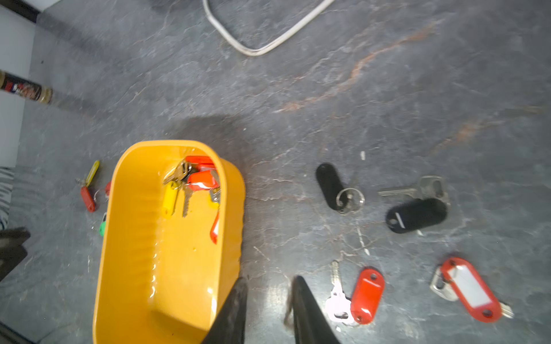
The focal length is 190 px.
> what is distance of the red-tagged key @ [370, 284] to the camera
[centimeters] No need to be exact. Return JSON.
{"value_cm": 18}
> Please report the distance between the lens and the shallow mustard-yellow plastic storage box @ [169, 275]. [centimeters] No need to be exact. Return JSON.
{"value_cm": 27}
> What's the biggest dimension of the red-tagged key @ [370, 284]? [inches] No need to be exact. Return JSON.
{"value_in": 2}
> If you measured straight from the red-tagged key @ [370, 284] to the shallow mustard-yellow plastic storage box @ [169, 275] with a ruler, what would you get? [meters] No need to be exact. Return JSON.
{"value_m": 0.25}
